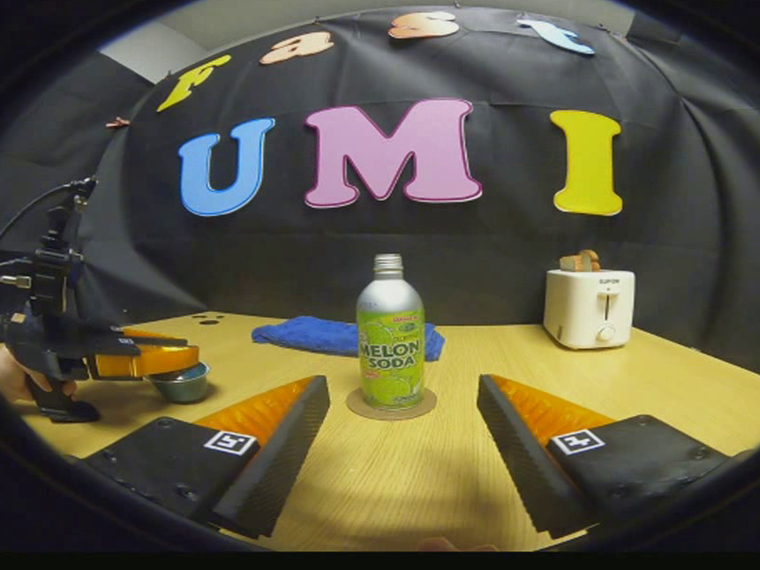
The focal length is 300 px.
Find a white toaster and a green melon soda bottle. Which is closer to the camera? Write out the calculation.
White toaster: pixel (588, 307), depth ≈ 45.1 cm
Green melon soda bottle: pixel (390, 344), depth ≈ 28.2 cm
Compare the depths: 28.2 < 45.1
Closer: green melon soda bottle
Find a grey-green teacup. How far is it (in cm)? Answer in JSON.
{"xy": [181, 386], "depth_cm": 23.4}
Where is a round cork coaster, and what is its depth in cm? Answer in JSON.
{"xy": [391, 414], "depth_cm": 28.9}
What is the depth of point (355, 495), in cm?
15.9
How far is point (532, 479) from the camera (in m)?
0.067
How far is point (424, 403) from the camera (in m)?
0.313
